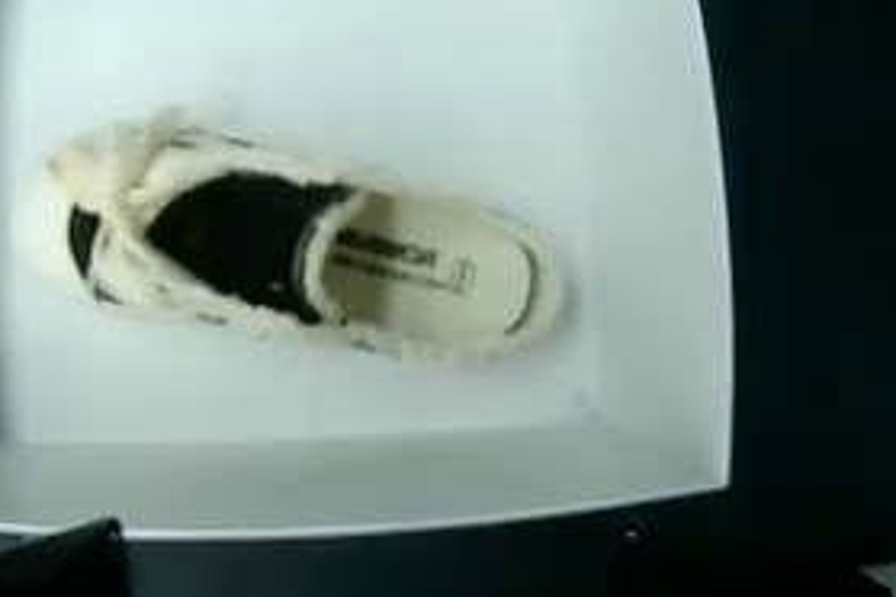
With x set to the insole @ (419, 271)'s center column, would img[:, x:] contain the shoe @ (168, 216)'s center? no
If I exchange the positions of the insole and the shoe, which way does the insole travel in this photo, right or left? left
